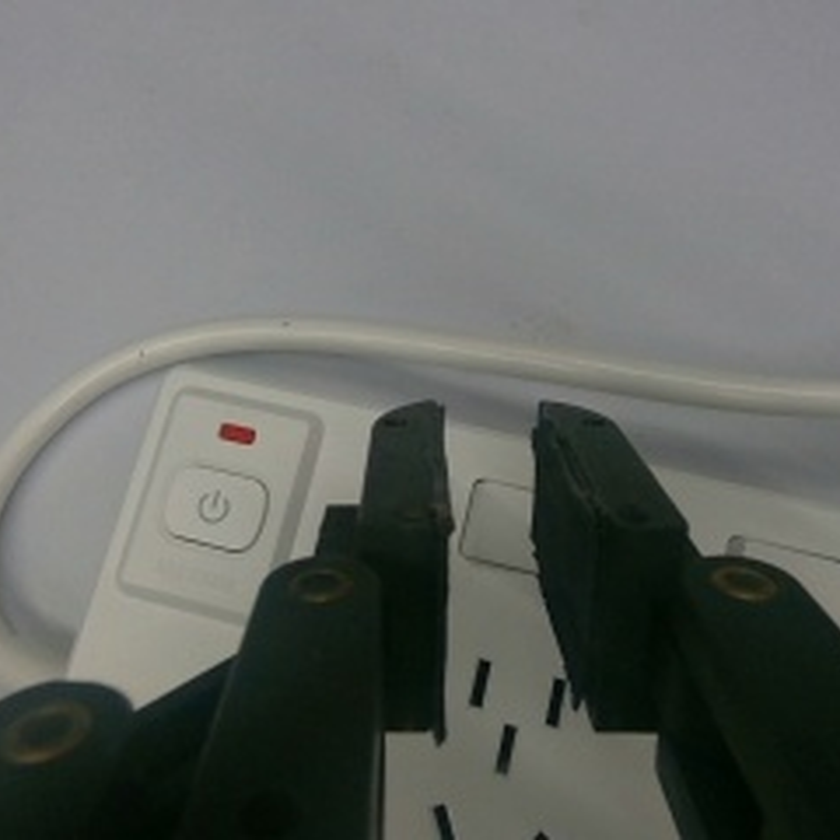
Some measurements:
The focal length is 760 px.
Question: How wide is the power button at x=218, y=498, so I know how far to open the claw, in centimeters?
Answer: 1.3 centimeters

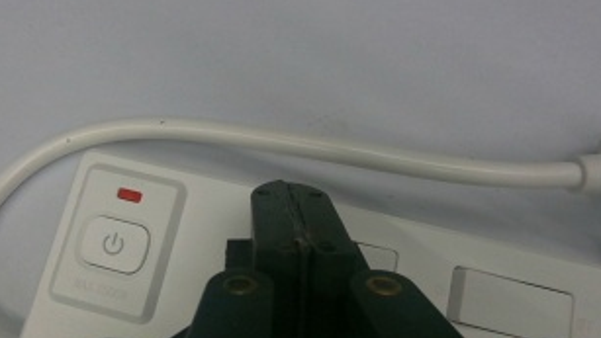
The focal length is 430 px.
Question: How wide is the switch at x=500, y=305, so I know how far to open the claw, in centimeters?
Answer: 1.2 centimeters

